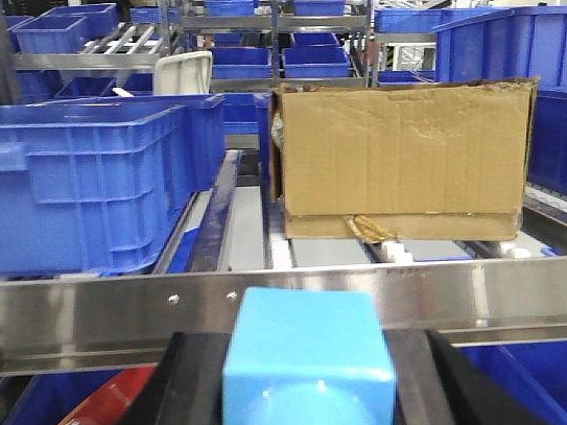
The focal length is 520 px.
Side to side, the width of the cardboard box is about 19.3cm.
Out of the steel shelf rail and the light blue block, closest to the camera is the light blue block.
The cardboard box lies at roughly 64.1cm from the camera.
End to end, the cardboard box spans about 32.4cm.
